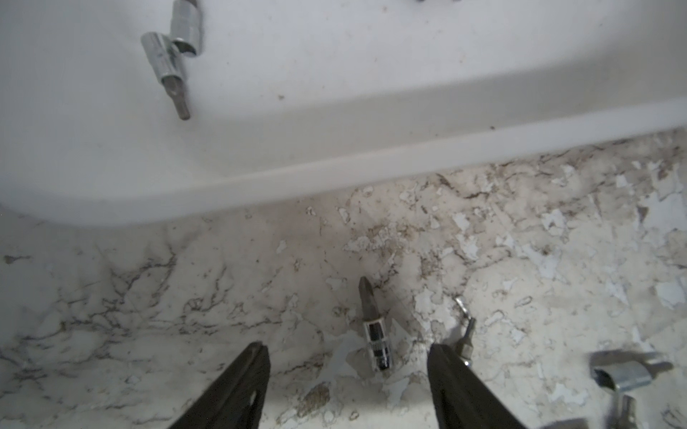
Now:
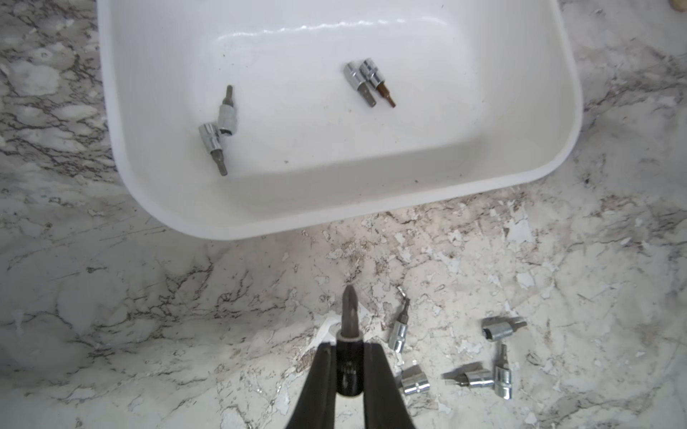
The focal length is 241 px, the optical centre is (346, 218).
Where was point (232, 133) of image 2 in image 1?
[196, 52]
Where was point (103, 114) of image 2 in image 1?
[11, 29]
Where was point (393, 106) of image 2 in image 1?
[458, 1]
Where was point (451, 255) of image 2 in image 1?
[545, 251]
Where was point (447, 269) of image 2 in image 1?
[538, 272]
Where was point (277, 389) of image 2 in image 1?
out of view
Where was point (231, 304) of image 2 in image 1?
[203, 314]
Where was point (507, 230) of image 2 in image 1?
[644, 210]
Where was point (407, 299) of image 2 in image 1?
[470, 318]
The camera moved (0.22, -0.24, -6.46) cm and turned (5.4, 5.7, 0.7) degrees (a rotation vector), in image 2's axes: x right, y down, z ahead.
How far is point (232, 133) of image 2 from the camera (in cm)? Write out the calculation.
Match in image 1: (196, 52)
Lens distortion: small, but non-square pixels can throw off triangulation
Depth by eye ≈ 17.2 cm
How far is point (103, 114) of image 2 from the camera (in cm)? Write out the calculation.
Match in image 1: (11, 29)
Lens distortion: small, but non-square pixels can throw off triangulation
Depth by eye ≈ 16.8 cm
